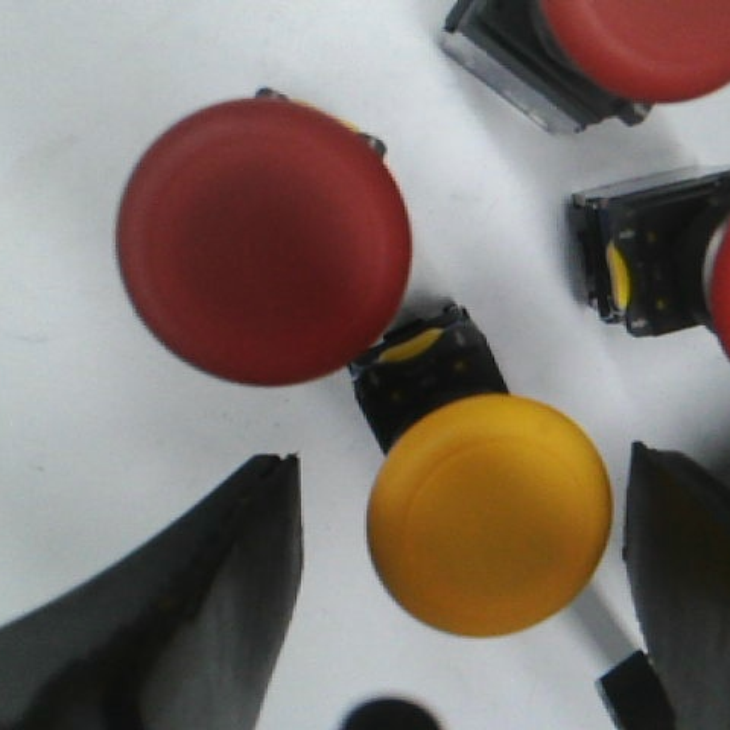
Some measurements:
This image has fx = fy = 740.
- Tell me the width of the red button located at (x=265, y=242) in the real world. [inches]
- It's about 1.5 inches across.
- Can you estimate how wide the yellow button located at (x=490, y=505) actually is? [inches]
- I'd estimate 1.5 inches.
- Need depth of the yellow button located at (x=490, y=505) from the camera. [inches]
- Looks like 4.4 inches.
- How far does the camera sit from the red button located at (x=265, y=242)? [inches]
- About 3.9 inches.
